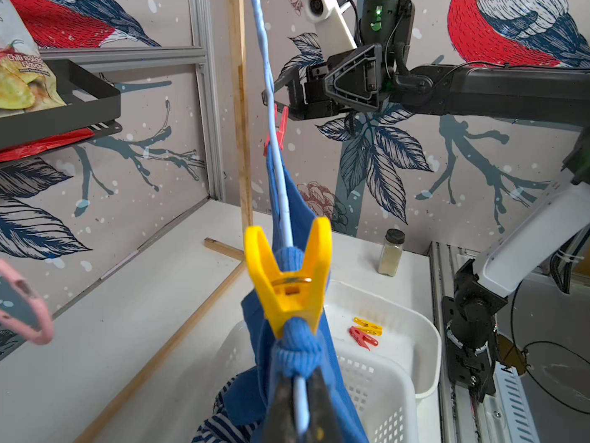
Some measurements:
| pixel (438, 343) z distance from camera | 0.472 meters |
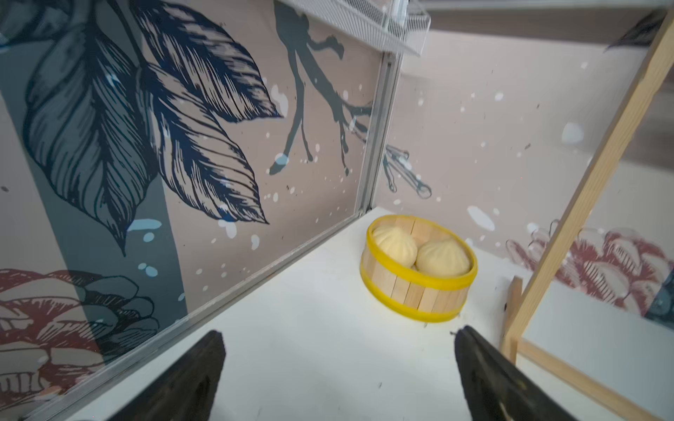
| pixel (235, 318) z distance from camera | 0.279 meters |
